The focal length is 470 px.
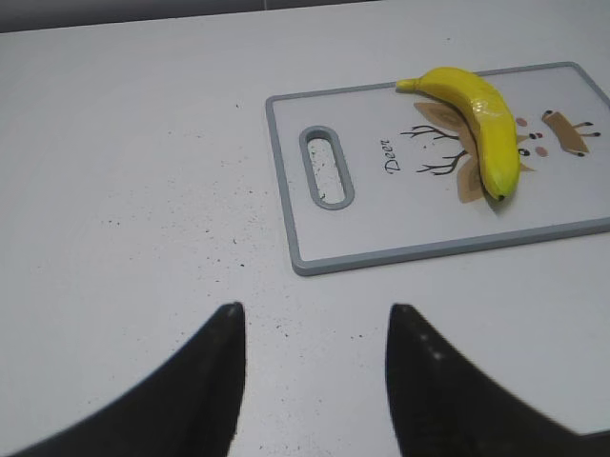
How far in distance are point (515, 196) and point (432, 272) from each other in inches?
4.18

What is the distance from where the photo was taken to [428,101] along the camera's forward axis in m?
0.478

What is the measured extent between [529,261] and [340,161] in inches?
7.06

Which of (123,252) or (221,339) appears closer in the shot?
(221,339)

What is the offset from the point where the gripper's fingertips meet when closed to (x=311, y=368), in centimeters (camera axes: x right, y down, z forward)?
(0.0, 7.5, 20.4)

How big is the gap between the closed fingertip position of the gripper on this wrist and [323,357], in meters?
0.220

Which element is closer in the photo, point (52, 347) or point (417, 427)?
point (417, 427)

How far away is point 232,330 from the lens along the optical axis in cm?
10.1

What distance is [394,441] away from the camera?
0.297m

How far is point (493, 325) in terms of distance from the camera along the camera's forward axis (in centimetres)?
34.3

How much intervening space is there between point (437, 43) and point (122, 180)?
0.382 m

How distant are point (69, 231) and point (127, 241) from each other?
0.052m

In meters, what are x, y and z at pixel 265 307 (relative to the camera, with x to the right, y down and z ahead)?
(-0.032, 0.070, 0.353)

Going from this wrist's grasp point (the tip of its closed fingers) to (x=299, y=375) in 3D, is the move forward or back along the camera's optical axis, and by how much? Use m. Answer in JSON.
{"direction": "forward", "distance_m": 0.202}

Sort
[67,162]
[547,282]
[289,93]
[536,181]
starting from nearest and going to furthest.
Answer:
[547,282]
[536,181]
[67,162]
[289,93]

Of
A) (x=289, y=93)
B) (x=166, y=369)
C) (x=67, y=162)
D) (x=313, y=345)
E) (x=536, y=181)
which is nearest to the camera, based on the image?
(x=166, y=369)

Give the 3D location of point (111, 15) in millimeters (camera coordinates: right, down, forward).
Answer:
(-255, -259, 614)

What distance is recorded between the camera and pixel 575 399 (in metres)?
0.311

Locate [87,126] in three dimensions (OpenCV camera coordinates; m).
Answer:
(-0.222, -0.089, 0.474)

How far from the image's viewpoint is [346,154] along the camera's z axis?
17.30 inches

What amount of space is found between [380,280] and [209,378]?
0.294 m

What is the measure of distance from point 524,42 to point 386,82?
0.179 m

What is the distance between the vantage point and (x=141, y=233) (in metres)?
0.395

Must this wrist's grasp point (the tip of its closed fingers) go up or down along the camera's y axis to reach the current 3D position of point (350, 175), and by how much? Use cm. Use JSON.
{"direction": "up", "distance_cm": 6.7}

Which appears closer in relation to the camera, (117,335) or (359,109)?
(117,335)

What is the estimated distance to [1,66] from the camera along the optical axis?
1.760ft

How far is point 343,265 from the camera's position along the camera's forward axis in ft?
1.202
